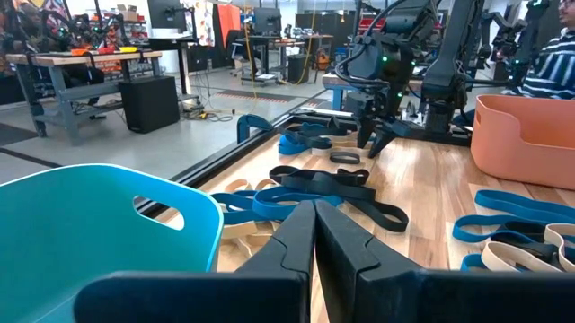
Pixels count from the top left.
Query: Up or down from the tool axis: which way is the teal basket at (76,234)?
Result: Shift down.
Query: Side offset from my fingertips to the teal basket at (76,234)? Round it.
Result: I'd say 8 in left.
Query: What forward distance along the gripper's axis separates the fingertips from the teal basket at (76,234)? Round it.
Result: 5 in from the fingertips.
